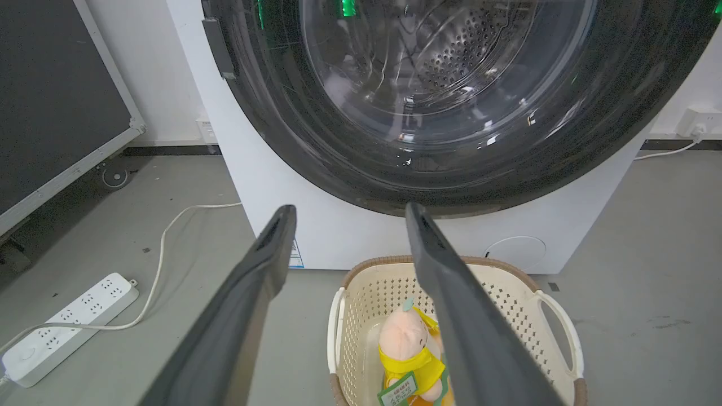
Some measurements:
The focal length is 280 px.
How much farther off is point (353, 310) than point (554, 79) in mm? 124
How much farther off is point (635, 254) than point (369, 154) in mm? 224
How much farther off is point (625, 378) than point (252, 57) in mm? 112
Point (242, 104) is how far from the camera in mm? 333
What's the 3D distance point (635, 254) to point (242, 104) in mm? 858
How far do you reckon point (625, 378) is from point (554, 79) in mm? 494
